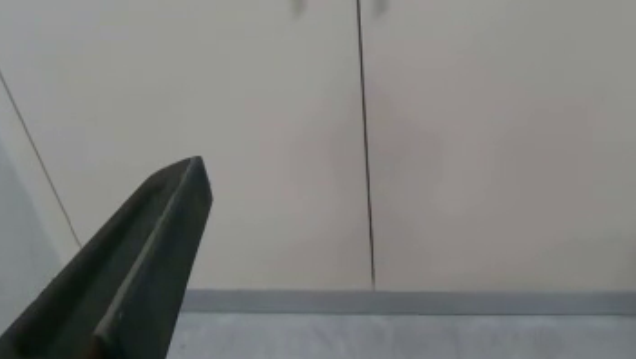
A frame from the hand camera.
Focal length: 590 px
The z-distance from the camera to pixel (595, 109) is 24.9 inches.
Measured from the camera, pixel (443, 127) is 26.5 inches away.
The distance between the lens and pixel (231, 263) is 33.7 inches.
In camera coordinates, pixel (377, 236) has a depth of 31.3 inches.
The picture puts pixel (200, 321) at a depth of 39.6 inches.
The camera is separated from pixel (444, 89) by 25.4 inches.
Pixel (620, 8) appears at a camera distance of 22.1 inches.
